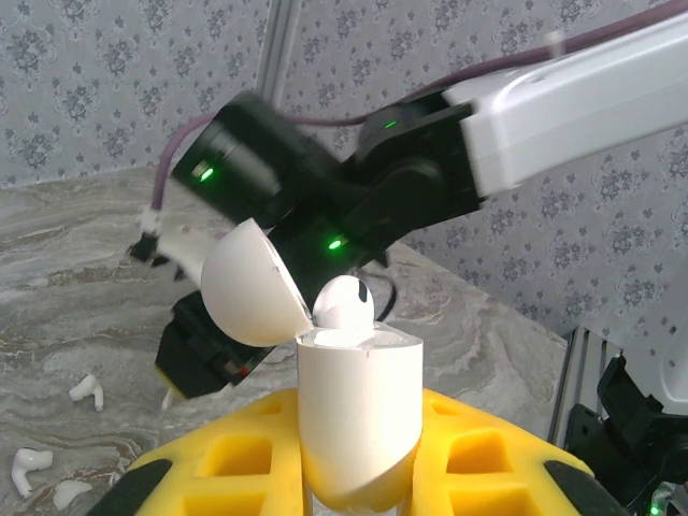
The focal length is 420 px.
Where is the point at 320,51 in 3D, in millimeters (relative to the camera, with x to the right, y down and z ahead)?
(-54, -395, 799)

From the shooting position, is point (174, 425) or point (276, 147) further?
point (174, 425)

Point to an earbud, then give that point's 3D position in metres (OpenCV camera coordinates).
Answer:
[344,301], at (-0.001, 0.009, 0.086)

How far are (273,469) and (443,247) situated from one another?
758 millimetres

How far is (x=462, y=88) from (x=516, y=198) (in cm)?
50.2

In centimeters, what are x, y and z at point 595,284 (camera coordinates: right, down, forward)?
(39.7, 4.1, 67.6)

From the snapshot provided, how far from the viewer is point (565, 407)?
1.724 ft

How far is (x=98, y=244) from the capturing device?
508mm

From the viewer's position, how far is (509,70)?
244 millimetres

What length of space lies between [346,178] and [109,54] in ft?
1.77

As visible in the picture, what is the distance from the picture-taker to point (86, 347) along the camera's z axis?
0.39 m

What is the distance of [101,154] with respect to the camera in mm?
654

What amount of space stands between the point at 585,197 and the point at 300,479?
2.316 feet

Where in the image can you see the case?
(360, 414)

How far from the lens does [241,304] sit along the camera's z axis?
0.684 feet

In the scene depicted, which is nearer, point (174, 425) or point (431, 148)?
point (431, 148)

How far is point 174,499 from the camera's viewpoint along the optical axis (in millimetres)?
54

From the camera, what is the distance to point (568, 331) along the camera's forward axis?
2.364 ft

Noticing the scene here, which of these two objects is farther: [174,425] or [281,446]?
[174,425]
